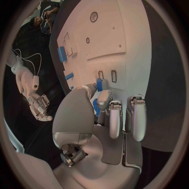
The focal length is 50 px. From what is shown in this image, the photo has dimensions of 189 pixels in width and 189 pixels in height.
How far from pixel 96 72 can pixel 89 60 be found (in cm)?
4.1

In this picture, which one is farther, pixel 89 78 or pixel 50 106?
pixel 50 106

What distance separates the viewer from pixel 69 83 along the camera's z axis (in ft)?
0.995

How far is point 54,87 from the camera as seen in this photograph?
82.6cm

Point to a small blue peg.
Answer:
[98,84]

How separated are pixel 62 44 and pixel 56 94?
921 millimetres

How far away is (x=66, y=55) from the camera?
21.5 cm

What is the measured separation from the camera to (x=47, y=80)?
28.05 inches

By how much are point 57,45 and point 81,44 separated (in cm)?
28.1

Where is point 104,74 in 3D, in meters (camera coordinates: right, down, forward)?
(0.024, -0.041, 0.136)

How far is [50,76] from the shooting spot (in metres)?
0.713

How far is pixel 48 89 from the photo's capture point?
75.4cm

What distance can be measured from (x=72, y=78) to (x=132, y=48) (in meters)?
0.258

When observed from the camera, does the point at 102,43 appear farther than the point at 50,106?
No

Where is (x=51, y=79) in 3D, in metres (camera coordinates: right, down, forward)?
(-0.769, -0.210, 0.740)

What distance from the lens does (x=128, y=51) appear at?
8.1 cm

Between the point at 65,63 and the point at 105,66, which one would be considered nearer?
the point at 105,66

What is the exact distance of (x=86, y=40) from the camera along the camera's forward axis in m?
0.119
